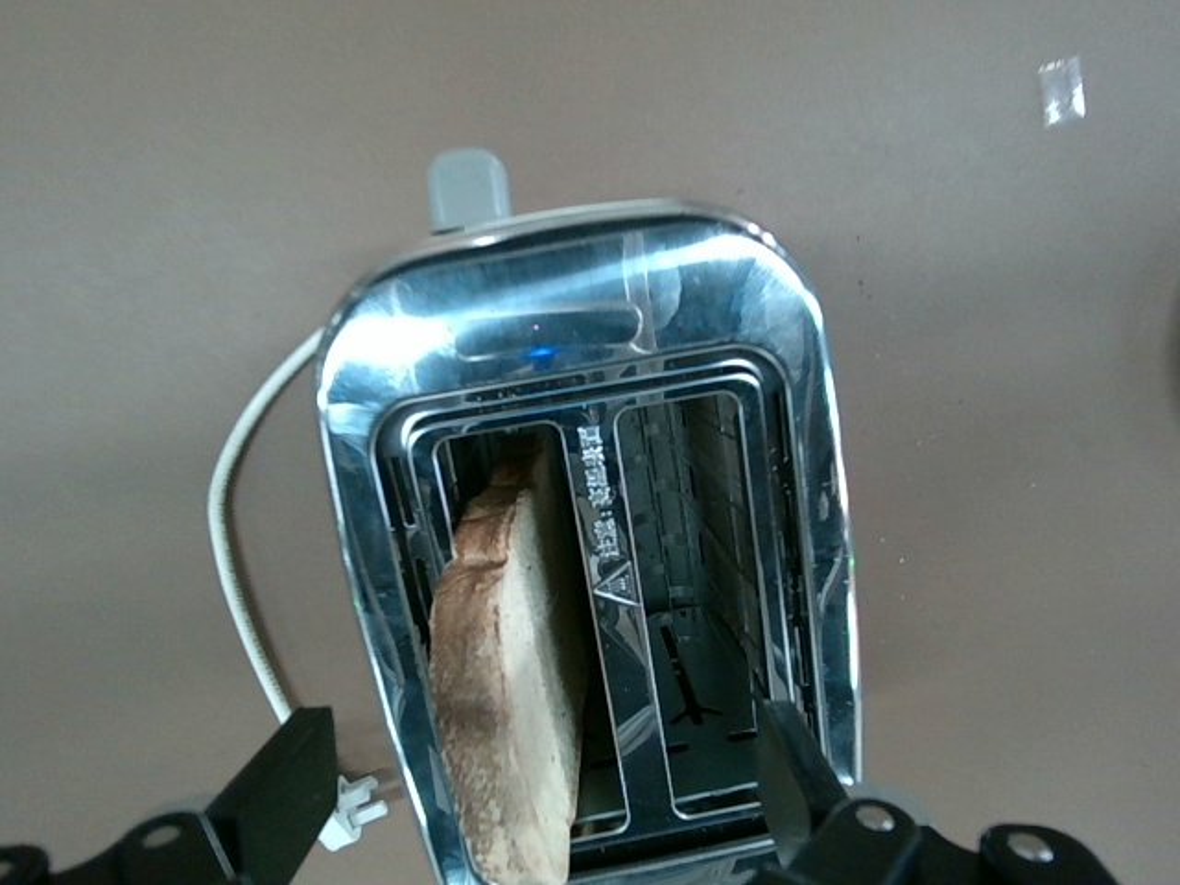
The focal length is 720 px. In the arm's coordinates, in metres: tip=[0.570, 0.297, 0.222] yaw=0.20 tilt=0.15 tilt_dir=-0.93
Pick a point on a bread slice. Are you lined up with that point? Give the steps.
Bread slice: at (509, 594)
Spot straight below the gripper: (550, 620)
Error right in the image ≈ -0.009 m
Error up in the image ≈ 0.019 m
Image right, in the arm's axes = (cos(yaw), sin(yaw)) = (cos(0.20), sin(0.20)) = (0.980, 0.199)
Image up, in the arm's axes = (-sin(yaw), cos(yaw)) = (-0.199, 0.980)
Move = error right × image right + error up × image up = -0.009 × (0.980, 0.199) + 0.019 × (-0.199, 0.980) = (-0.013, 0.017) m
Target = tip + move = (0.570, 0.297) + (-0.013, 0.017) = (0.557, 0.314) m
Distance to move = √((-0.013)² + 0.017²) = 0.021 m
Lined up (within 0.02 m)? 0.021 ≥ 0.02, so no
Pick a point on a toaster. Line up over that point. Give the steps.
Toaster: at (646, 336)
Spot straight below the gripper: (550, 620)
Error right in the image ≈ 0.029 m
Error up in the image ≈ 0.083 m
Image right, in the arm's axes = (cos(yaw), sin(yaw)) = (cos(0.20), sin(0.20)) = (0.980, 0.199)
Image up, in the arm's axes = (-sin(yaw), cos(yaw)) = (-0.199, 0.980)
Move = error right × image right + error up × image up = 0.029 × (0.980, 0.199) + 0.083 × (-0.199, 0.980) = (0.012, 0.087) m
Target = tip + move = (0.570, 0.297) + (0.012, 0.087) = (0.582, 0.384) m
Distance to move = √(0.012² + 0.087²) = 0.088 m
Lined up already (within 0.02 m)? 0.088 ≥ 0.02, so no
